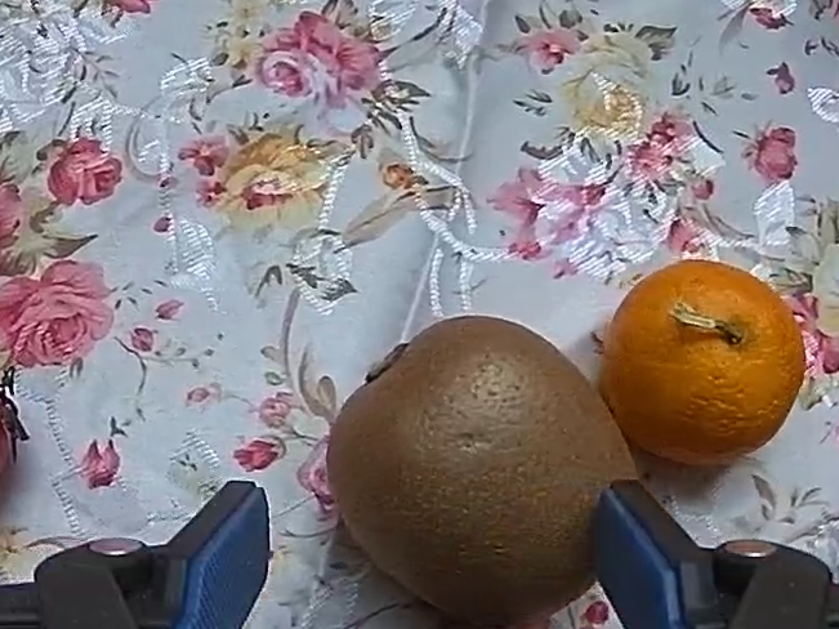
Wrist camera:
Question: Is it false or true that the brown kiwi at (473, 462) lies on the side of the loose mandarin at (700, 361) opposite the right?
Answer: true

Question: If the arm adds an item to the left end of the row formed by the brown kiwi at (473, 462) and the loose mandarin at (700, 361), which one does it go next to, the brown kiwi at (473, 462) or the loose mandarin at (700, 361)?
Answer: the brown kiwi

